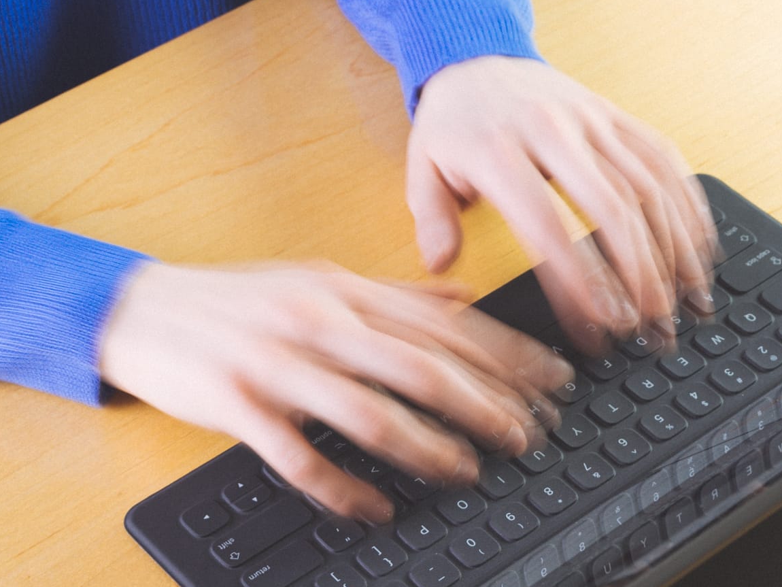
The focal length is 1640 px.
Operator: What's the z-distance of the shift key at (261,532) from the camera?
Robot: About 63.4 cm
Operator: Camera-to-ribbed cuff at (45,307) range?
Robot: About 68.1 cm
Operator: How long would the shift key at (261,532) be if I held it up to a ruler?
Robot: About 3.9 cm
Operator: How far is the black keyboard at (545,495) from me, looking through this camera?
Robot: About 63.4 cm
